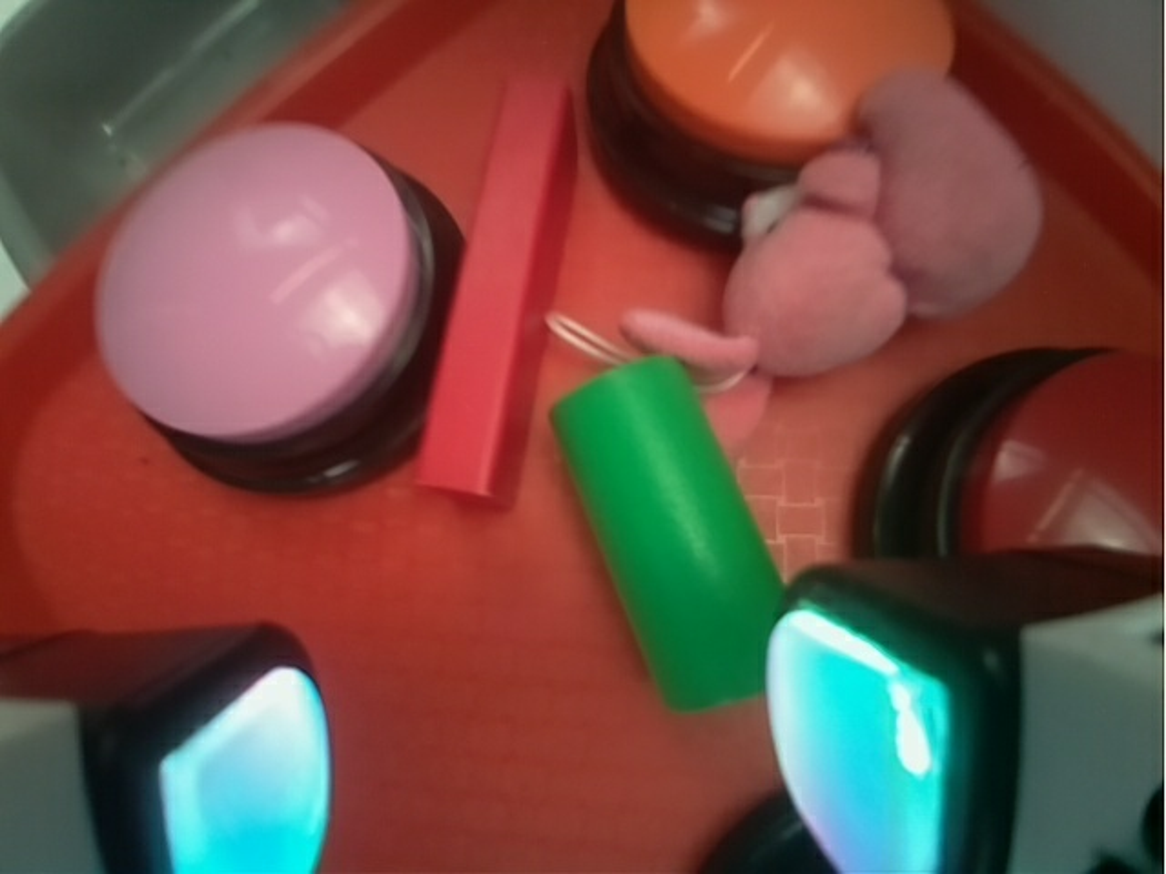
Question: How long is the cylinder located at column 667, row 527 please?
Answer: 0.059 m

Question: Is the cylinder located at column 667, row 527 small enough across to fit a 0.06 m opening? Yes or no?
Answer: yes

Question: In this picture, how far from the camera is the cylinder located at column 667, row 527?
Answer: 0.102 m

